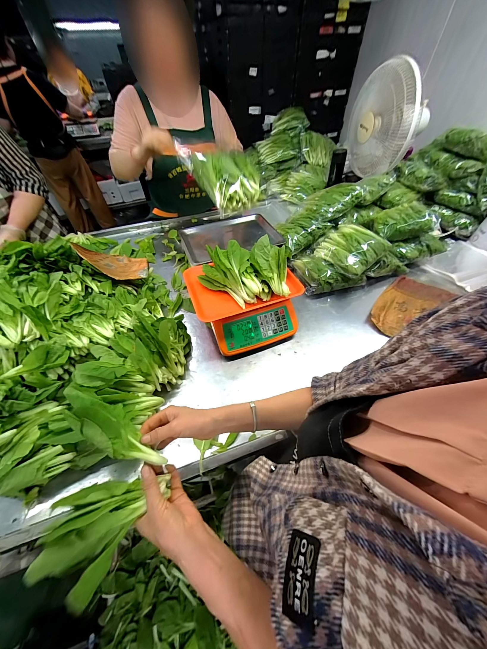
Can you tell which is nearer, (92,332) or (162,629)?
(92,332)

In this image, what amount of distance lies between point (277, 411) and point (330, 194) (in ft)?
2.508

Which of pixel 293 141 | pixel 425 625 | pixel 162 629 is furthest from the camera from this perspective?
pixel 293 141

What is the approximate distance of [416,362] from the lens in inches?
7.52

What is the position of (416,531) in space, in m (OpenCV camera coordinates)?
(0.086, 0.103, 0.112)

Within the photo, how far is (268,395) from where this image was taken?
0.571m

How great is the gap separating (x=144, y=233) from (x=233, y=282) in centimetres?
73.7

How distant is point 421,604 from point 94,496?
37.8cm

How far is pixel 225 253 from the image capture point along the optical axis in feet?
1.984

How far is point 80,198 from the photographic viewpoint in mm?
2183

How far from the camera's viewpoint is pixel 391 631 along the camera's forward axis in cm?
12.1

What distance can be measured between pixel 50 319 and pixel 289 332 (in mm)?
600

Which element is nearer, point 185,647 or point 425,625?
point 425,625

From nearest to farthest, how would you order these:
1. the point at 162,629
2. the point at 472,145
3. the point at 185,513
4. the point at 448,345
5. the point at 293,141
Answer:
1. the point at 448,345
2. the point at 185,513
3. the point at 162,629
4. the point at 472,145
5. the point at 293,141

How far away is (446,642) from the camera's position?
105mm

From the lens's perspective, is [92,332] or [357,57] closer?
[92,332]

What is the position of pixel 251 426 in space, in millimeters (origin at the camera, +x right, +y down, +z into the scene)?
(13, 176, 387)

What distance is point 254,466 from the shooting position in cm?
38.1

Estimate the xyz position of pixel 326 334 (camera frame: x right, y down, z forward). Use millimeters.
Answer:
(246, 31, 669)

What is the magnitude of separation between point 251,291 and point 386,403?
0.423 meters

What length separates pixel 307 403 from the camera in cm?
39.0

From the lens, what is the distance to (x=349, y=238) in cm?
74.3

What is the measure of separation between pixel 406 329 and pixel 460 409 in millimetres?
123
